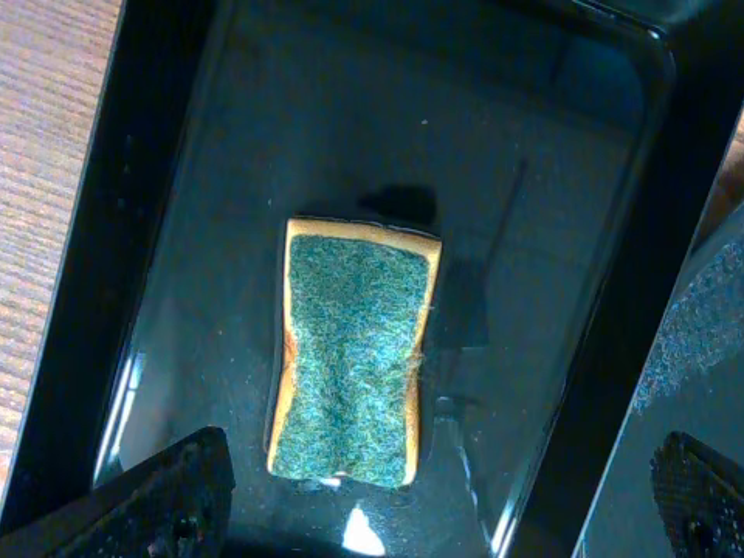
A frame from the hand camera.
[request] The sponge width? I need it in cm.
[reply] about 4.9 cm
[request] How far is the sponge from where the picture was taken? I need it in cm.
[reply] about 17.4 cm
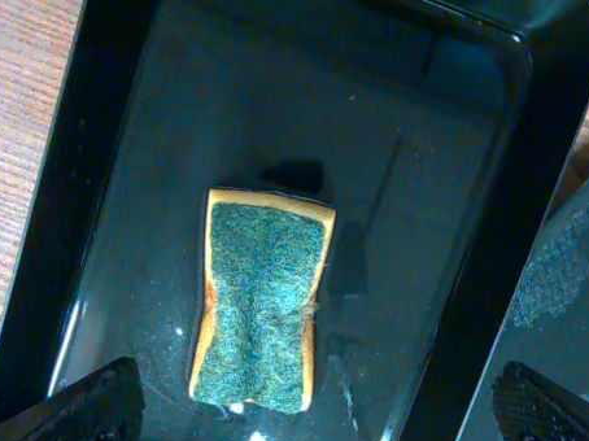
[request] How far is the sponge from where the picture was taken? I need it in cm.
[reply] about 17.5 cm
